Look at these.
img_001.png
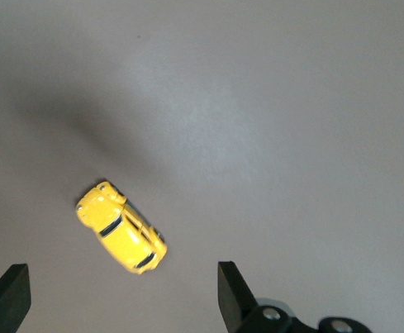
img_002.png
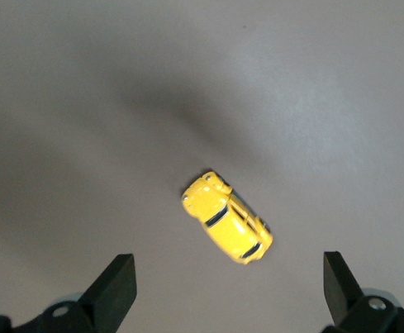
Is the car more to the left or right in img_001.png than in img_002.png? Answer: left
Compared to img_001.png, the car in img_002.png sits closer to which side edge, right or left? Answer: right
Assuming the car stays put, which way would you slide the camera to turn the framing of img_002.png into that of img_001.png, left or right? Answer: right
